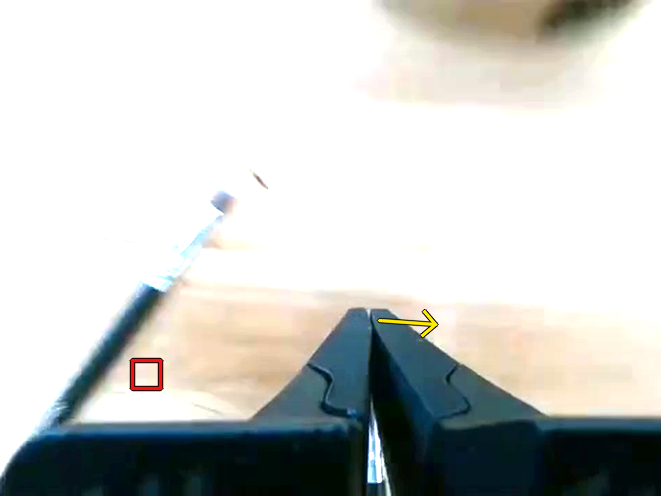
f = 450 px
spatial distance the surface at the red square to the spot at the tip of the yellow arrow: 9.1 centimetres
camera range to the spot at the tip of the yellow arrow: 13.7 centimetres
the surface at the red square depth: 13.9 centimetres
